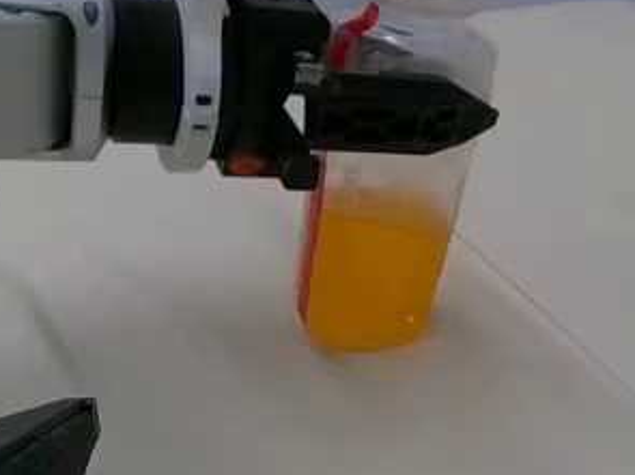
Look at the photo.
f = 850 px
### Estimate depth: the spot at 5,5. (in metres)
Its depth is about 0.257m.

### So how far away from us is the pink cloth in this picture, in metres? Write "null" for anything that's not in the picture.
null

